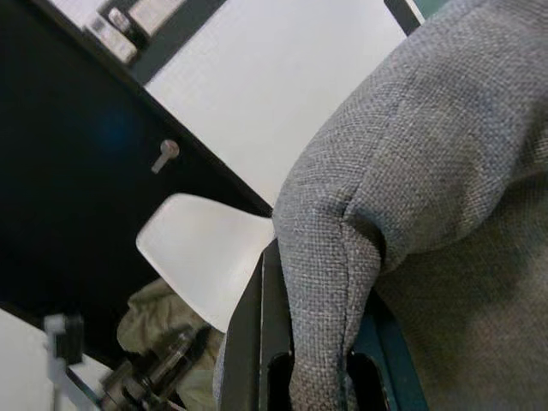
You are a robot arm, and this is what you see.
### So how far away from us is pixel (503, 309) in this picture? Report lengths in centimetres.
around 9.6 centimetres

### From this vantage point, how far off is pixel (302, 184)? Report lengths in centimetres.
around 7.8 centimetres

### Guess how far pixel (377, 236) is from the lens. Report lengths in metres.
around 0.071 metres

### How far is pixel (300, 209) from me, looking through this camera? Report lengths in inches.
around 3.0 inches

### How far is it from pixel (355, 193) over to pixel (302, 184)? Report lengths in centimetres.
around 1.3 centimetres

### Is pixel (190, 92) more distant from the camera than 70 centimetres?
yes

